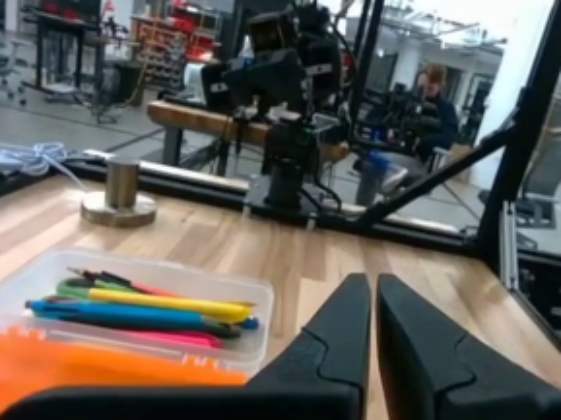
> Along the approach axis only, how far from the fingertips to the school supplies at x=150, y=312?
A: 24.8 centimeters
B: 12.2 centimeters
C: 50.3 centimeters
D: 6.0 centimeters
A: 24.8 centimeters
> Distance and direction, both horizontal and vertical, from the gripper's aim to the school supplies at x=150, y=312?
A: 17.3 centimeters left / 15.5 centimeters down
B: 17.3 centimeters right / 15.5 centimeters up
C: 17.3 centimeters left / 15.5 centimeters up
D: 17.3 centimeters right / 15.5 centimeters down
A: 17.3 centimeters left / 15.5 centimeters down
